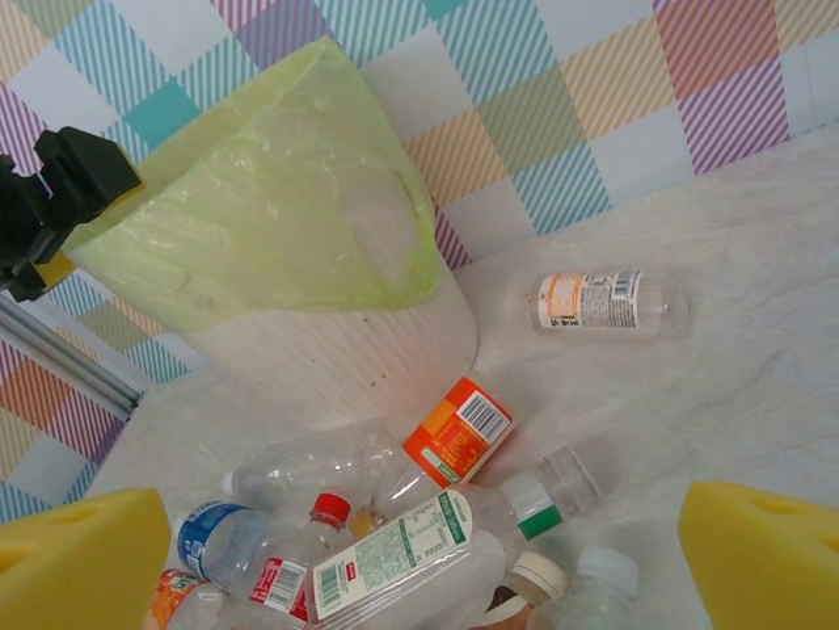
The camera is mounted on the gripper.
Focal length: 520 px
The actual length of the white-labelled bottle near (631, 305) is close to 12.6 centimeters.
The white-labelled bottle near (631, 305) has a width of 5.3 centimeters.
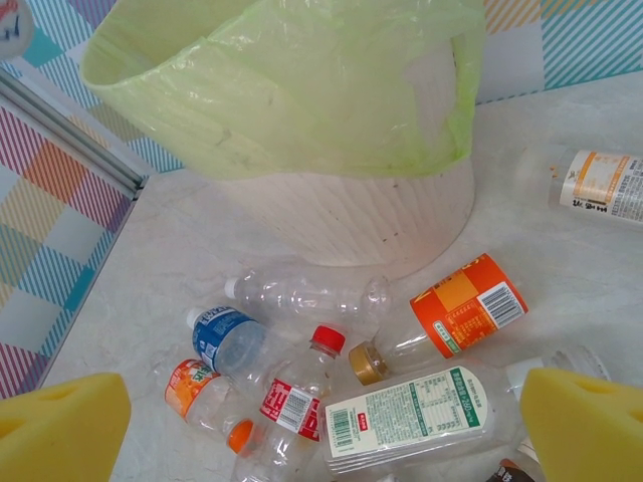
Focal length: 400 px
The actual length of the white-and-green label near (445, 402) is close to 11.8 centimeters.
